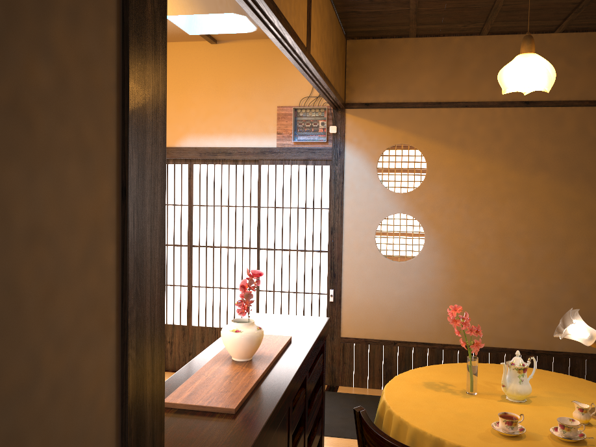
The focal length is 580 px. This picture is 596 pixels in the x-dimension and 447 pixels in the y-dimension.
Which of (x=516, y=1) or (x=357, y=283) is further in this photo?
(x=357, y=283)

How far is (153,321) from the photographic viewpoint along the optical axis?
1.26m

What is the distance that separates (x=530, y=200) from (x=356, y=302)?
1688 millimetres

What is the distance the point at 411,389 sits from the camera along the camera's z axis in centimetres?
306

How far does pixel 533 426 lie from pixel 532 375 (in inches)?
16.0

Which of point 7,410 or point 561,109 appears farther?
point 561,109

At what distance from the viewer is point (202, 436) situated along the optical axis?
5.88 ft

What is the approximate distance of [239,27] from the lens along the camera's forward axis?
3.71 m

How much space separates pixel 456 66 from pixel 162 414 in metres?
4.21

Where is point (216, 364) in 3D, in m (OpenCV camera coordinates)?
(-0.35, 0.60, 2.46)

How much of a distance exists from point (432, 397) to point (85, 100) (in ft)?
8.12

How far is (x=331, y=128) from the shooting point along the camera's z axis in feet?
16.3

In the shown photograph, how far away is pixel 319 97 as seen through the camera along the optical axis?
501 cm

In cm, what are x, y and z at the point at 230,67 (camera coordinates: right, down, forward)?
(-60, -140, 515)

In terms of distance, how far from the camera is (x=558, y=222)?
4.72 m

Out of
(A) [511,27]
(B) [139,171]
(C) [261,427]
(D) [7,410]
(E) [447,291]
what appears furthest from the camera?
(E) [447,291]

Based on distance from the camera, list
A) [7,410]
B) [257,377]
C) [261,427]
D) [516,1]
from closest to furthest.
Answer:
[7,410], [261,427], [257,377], [516,1]

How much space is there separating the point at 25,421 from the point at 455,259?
4378mm

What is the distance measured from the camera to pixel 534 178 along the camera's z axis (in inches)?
186

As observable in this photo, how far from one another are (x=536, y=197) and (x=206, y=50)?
3.13 meters

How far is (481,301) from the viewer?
16.0 ft

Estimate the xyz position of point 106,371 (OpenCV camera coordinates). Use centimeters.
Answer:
(-36, 28, 110)
